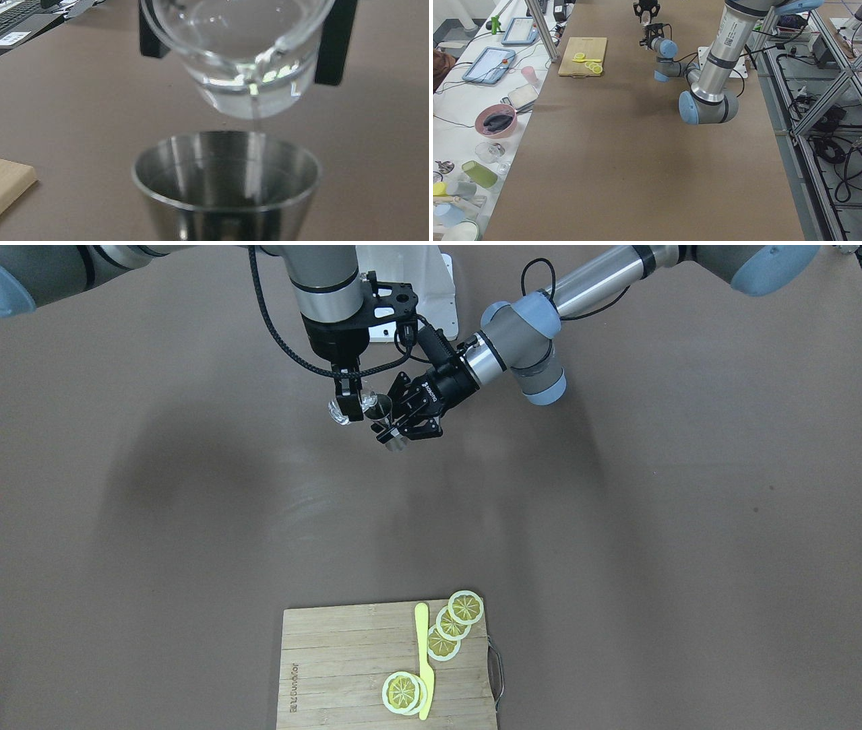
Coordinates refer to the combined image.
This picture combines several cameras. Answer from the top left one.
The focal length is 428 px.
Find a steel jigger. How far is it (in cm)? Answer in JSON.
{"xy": [228, 218], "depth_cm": 9.6}
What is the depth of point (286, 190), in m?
0.116
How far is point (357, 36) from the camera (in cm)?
71.3
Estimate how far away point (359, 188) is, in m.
0.391
